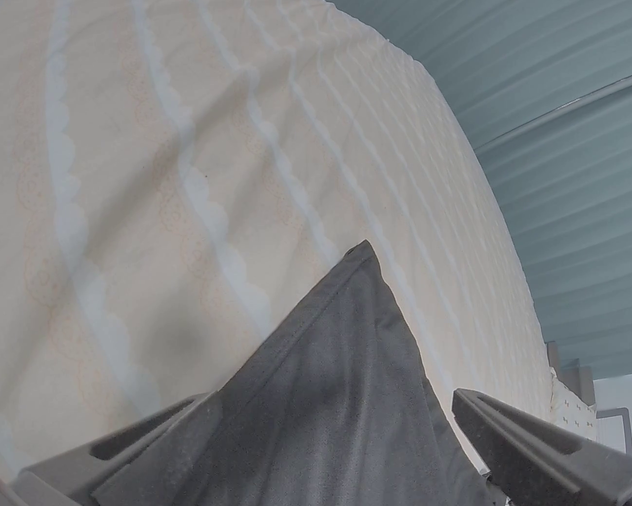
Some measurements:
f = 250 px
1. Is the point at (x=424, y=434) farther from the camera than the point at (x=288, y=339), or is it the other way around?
the point at (x=424, y=434)
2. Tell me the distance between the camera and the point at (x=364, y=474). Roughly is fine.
about 140 mm
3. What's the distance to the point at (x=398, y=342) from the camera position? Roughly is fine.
about 206 mm
